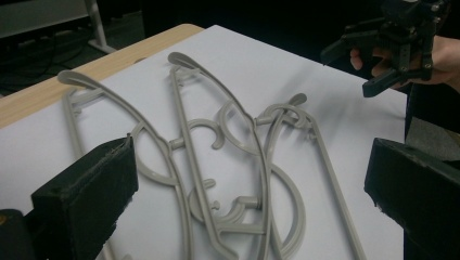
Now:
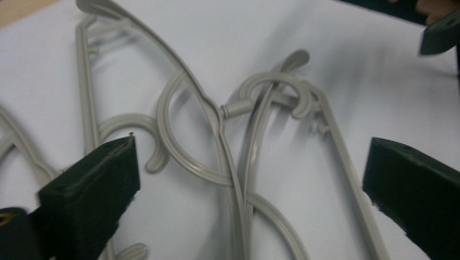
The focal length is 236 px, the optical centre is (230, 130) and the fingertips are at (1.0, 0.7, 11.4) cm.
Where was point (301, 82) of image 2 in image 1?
[300, 111]
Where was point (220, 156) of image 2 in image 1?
[254, 142]
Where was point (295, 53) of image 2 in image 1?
[298, 95]
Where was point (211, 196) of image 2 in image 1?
[249, 162]
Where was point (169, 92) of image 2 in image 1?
[225, 109]
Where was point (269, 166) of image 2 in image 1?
[280, 153]
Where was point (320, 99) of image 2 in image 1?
[312, 121]
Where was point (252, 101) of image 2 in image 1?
[272, 117]
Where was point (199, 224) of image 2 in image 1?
[242, 175]
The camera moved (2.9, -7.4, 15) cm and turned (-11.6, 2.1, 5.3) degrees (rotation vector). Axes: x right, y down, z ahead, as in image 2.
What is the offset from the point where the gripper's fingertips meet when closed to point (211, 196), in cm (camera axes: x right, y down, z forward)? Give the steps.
In image 1: (249, 162)
Lens distortion: small
Without the rotation = (249, 162) rotated by (11.6, -2.1, -5.3) degrees = (241, 113)
Disparity in y = 113 - 196 = -83 px
Pixels from centre = 113 - 130 = -17 px
Depth = (focal length · move down - pixels from centre · move ahead) / disparity = (236 · (-7.4) - (-17) · 15) / (-83) = (-1746.4 - (-255)) / (-83) = -1491.4 / (-83) = 18.0 cm
Right of the camera = (x - centre x) · depth / focal length = (211 - 230) · 18.0 / 236 = -1.4 cm
Down from the camera = (y - centre y) · depth / focal length = (196 - 130) · 18.0 / 236 = 5.0 cm
Offset = (right, down, depth) - fingertips = (-1.4, 5.0, 18.0) - (1.0, 0.7, 11.4) = (-2.4, 4.3, 6.6) cm
Between the fingers? no
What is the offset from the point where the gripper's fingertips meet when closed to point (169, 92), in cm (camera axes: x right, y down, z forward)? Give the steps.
In image 1: (225, 109)
Lens distortion: small
Without the rotation = (225, 109) rotated by (11.6, -2.1, -5.3) degrees = (212, 60)
Disparity in x = 212 - 169 = 43 px
Pixels from centre = 212 - 230 = -18 px
Depth = (focal length · move right - pixels from centre · move ahead) / disparity = (236 · 2.9 - (-18) · 15) / 43 = (684.4 - (-270)) / 43 = 954.4 / 43 = 22.2 cm
Right of the camera = (x - centre x) · depth / focal length = (169 - 230) · 22.2 / 236 = -5.7 cm
Down from the camera = (y - centre y) · depth / focal length = (92 - 130) · 22.2 / 236 = -3.6 cm
Offset = (right, down, depth) - fingertips = (-5.7, -3.6, 22.2) - (1.0, 0.7, 11.4) = (-6.7, -4.3, 10.8) cm
Between the fingers? no
